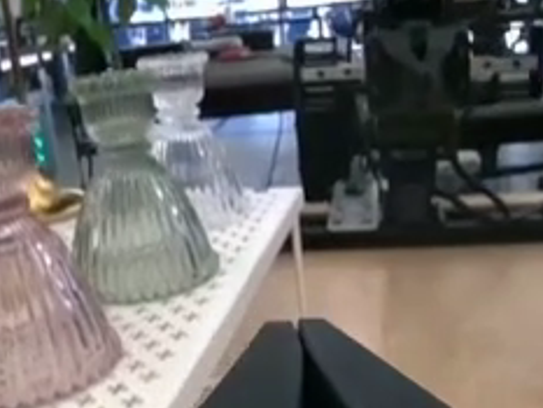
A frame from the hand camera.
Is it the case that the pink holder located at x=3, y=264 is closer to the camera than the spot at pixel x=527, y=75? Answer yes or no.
Yes

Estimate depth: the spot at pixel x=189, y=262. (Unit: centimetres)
32.0 centimetres

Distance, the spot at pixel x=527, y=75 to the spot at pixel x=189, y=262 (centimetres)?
39.6 centimetres

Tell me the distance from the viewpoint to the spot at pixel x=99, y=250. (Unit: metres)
0.312 metres

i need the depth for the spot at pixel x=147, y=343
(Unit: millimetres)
270 millimetres

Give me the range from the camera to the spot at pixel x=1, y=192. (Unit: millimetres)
235 millimetres

